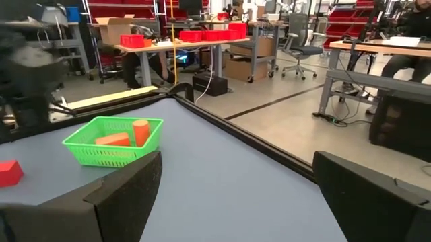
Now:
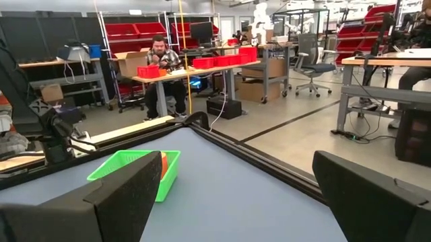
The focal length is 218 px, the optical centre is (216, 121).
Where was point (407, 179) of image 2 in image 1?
[376, 161]
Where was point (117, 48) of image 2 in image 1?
[98, 12]
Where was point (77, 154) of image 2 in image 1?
[52, 119]
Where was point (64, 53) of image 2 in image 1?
[37, 13]
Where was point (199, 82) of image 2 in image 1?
[186, 56]
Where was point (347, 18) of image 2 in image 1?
[339, 1]
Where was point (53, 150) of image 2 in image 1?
[24, 113]
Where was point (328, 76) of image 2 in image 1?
[315, 59]
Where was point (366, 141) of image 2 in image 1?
[344, 125]
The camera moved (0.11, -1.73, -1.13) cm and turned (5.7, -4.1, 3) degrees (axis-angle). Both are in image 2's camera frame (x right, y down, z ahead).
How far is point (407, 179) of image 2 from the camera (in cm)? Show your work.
Same point in image 1: (376, 161)
Lens distortion: small
Without the rotation = (376, 161) rotated by (-5.7, 4.1, -3) degrees = (408, 177)
Disparity in y = 177 - 179 = -2 px, too small to triangulate
Depth by eye ≈ 165.7 cm
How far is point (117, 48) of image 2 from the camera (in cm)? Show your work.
Same point in image 1: (98, 12)
Lens distortion: small
Without the rotation = (98, 12) rotated by (-5.7, 4.1, -3) degrees = (117, 46)
Disparity in y = 46 - 48 = -2 px, too small to triangulate
Depth by eye ≈ 365.4 cm
